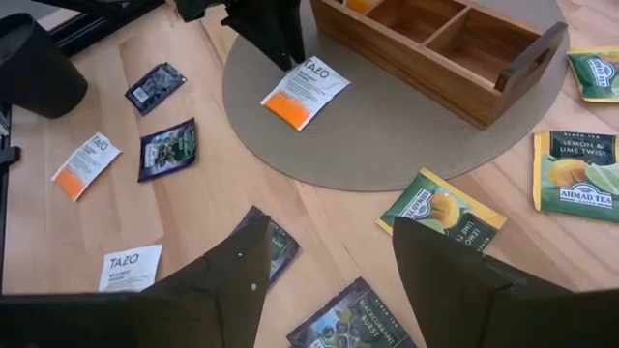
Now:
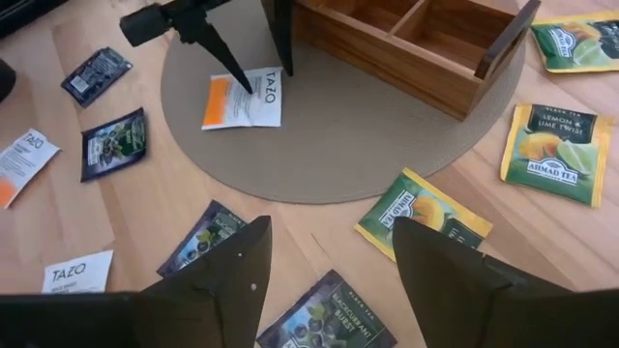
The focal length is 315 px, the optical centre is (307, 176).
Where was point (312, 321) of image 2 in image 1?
[339, 323]
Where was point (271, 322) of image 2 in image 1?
[300, 321]
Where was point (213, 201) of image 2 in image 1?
[253, 207]
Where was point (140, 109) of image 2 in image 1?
[192, 119]
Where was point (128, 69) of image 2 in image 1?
[182, 82]
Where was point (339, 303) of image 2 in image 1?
[366, 309]
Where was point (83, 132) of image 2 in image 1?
[142, 138]
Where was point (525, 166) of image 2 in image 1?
[558, 194]
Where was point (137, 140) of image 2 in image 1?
[188, 147]
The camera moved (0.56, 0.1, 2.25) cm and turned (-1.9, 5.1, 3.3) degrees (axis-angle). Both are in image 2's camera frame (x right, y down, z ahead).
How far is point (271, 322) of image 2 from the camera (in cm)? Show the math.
Same point in image 1: (300, 321)
Lens distortion: small
Without the rotation = (300, 321) rotated by (1.9, -5.1, -3.3) degrees = (280, 310)
Disparity in y = 310 - 322 = -12 px
Pixels from centre = 310 - 176 = 134 px
Depth = (focal length * move down - pixels from centre * move ahead) / disparity = (315 * 0.1 - 134 * 2.25) / (-12) = (31.5 - 301.5) / (-12) = -270 / (-12) = 22.5 cm
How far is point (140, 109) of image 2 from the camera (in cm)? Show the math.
Same point in image 1: (192, 119)
Lens distortion: small
Without the rotation = (192, 119) rotated by (1.9, -5.1, -3.3) degrees = (155, 114)
Disparity in x = 155 - 140 = 15 px
Pixels from centre = 155 - 307 = -152 px
Depth = (focal length * move right - pixels from centre * move ahead) / disparity = (315 * 0.56 - (-152) * 2.25) / 15 = (176.4 - (-342)) / 15 = 518.4 / 15 = 34.6 cm
